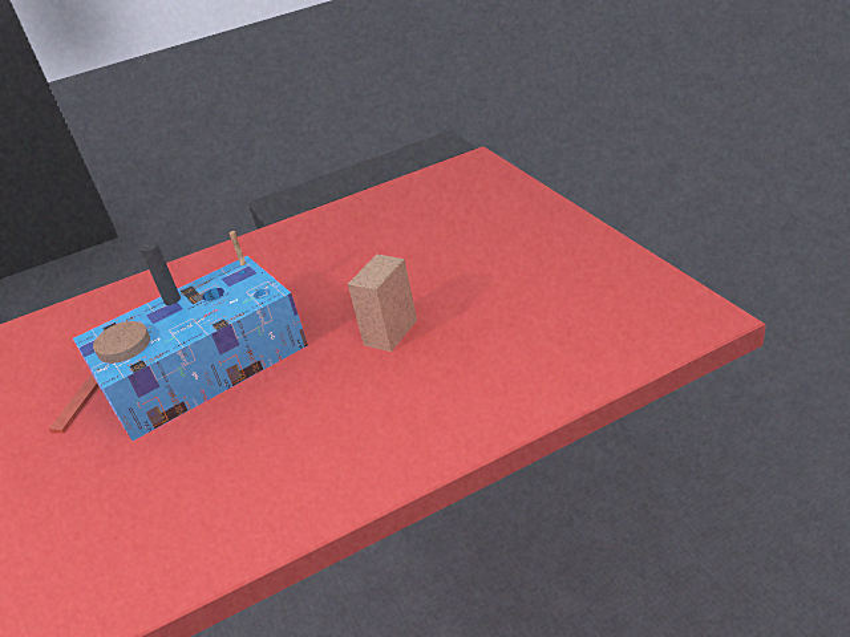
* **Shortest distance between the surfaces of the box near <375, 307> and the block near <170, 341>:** 0.062 meters
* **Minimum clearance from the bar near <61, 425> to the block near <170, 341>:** 0.005 meters
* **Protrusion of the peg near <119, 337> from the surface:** 0.011 meters
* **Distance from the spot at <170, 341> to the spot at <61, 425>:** 0.147 meters
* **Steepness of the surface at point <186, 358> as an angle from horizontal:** 90°
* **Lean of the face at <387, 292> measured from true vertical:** 0°
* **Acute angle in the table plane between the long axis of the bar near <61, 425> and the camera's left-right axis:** 79°
